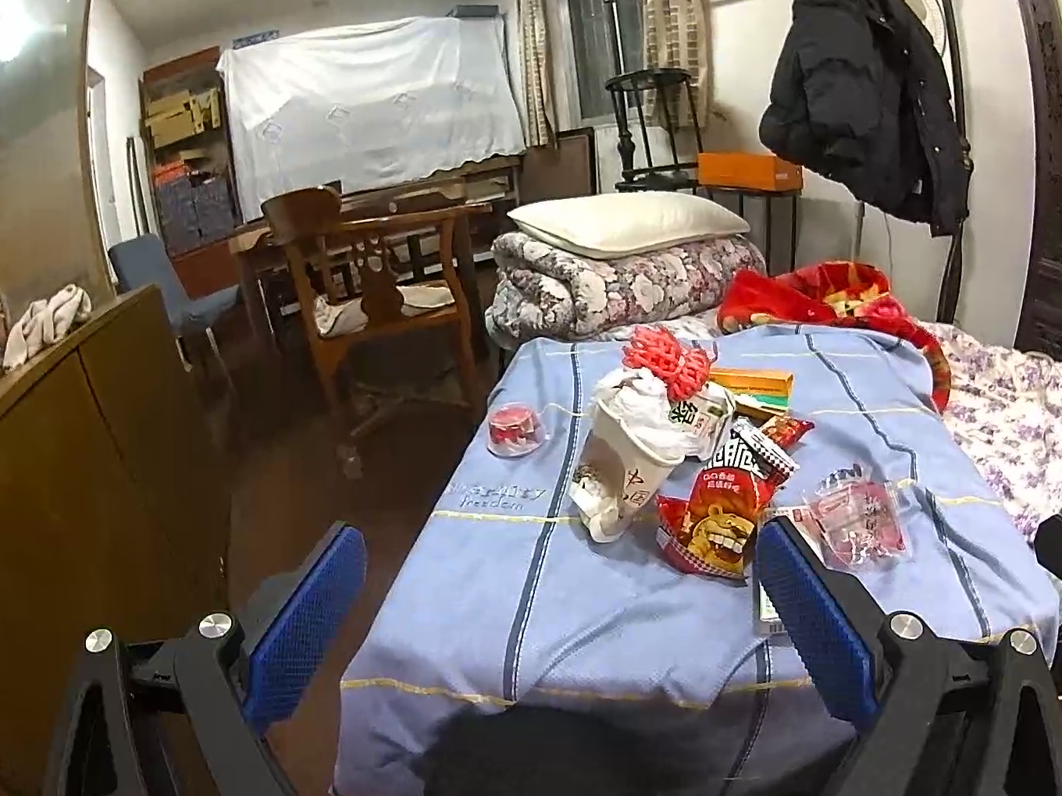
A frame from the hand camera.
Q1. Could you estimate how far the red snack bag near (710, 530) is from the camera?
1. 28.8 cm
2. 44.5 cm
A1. 1

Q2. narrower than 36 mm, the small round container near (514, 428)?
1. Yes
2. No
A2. 2

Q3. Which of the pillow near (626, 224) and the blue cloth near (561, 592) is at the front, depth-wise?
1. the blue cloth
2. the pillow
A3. 1

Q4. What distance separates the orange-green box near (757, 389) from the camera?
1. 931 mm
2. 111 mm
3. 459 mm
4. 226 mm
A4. 3

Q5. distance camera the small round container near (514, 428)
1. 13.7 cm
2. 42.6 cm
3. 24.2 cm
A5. 2

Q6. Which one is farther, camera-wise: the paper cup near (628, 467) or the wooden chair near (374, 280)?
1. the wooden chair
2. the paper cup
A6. 1

